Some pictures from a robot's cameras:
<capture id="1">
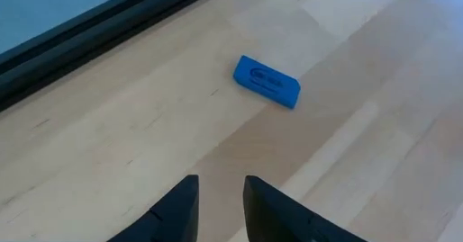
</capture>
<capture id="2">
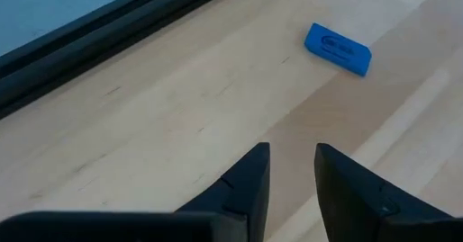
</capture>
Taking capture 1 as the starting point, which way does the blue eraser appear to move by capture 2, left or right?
right

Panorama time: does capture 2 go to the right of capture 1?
no

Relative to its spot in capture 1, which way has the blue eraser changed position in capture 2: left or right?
right

